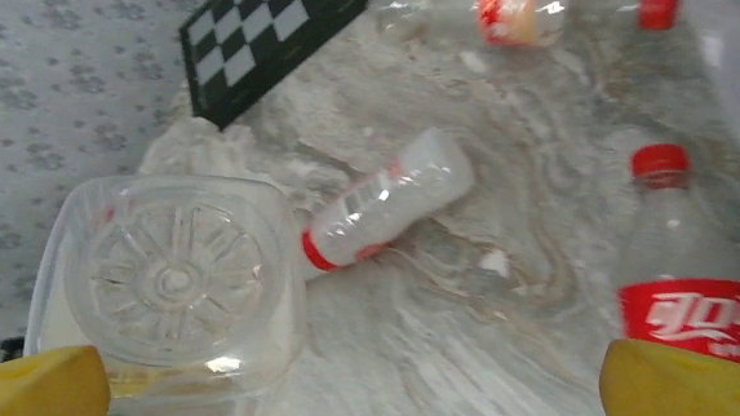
**Question:** I want to add a text label beside the red-labelled bottle at 685,279 on its side away from the gripper. Should it go to the right or left of the red-labelled bottle at 685,279?
**Answer:** right

**Question:** Would a rule saying the gripper must be to the right of the red-labelled bottle at 685,279, in the camera's view, be satisfied?
**Answer:** no

